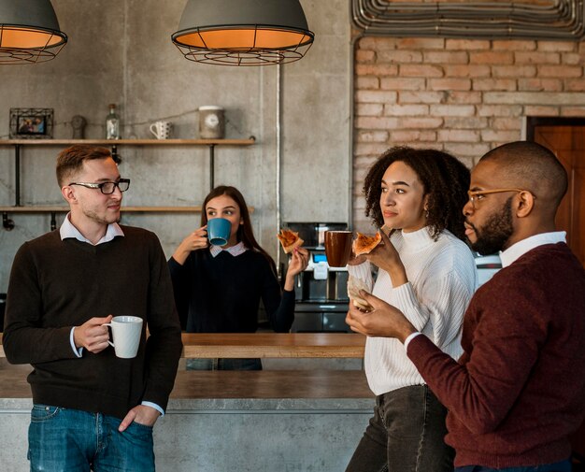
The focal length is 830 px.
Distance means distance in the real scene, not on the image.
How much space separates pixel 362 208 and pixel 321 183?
0.35 meters

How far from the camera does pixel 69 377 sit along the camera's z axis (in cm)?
213

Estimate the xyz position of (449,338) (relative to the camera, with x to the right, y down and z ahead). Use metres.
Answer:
(0.38, 0.25, 2.00)

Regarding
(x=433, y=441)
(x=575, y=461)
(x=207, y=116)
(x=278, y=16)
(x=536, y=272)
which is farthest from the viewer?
(x=207, y=116)

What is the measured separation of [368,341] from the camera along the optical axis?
7.12 feet

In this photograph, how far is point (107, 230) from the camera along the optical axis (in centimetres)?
226

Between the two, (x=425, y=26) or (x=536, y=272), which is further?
(x=425, y=26)

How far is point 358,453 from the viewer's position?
7.18ft

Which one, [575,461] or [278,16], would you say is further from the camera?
[575,461]

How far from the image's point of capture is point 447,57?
5910 mm

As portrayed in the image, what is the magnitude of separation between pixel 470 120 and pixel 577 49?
92 cm

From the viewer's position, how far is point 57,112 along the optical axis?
584 cm

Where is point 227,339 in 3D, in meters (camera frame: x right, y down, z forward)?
(-0.23, 0.37, 2.98)

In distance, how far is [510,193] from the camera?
1602 millimetres

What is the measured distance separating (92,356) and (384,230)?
880 mm

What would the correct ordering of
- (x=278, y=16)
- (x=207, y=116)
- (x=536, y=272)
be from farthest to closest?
(x=207, y=116) > (x=278, y=16) > (x=536, y=272)

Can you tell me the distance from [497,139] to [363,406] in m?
3.51

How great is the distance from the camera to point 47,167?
5.86 metres

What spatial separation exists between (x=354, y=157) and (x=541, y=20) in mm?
1632

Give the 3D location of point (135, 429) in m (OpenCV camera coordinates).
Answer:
(-0.41, 0.50, 2.16)

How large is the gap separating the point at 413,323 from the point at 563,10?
15.1ft

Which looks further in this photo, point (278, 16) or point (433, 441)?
point (278, 16)

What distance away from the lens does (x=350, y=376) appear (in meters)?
3.25
